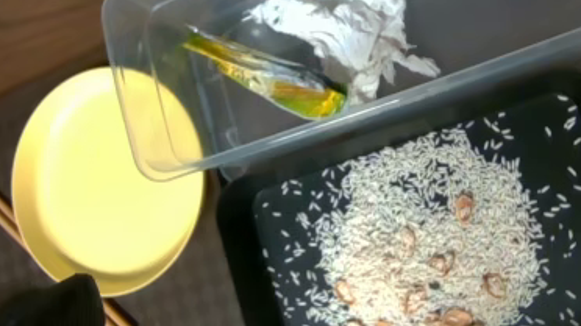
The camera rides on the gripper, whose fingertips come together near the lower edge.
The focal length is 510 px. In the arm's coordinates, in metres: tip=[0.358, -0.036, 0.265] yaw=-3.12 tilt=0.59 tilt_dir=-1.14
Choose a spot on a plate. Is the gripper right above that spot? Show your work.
Plate: pixel (105, 219)
Spot straight below the gripper: (448, 226)
Error right in the image ~ -0.284 m
Error up in the image ~ -0.001 m
Image right, in the arm's axes = (cos(yaw), sin(yaw)) = (cos(-3.12), sin(-3.12)) = (-1.000, -0.022)
Image up, in the arm's axes = (-sin(yaw), cos(yaw)) = (0.022, -1.000)
Move = error right * image right + error up * image up = -0.284 * (-1.000, -0.022) + (-0.001) * (0.022, -1.000) = (0.284, 0.007) m
Target = tip + move = (0.358, -0.036) + (0.284, 0.007) = (0.642, -0.029) m
Length of the move = sqrt(0.284**2 + 0.007**2) = 0.284 m
Lined up (within 0.02 m)? 0.284 >= 0.02, so no
